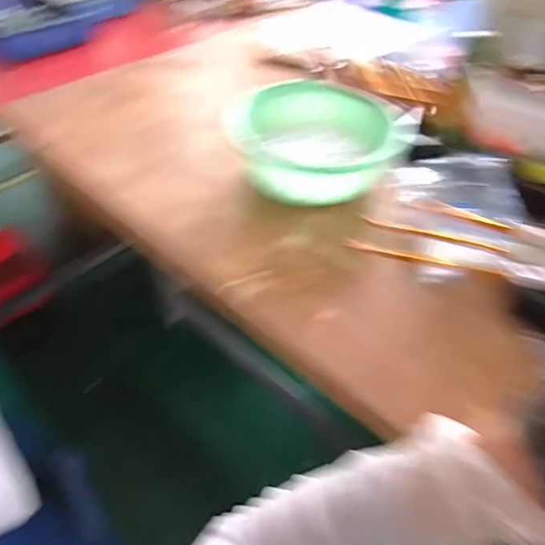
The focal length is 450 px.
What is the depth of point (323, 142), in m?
0.82
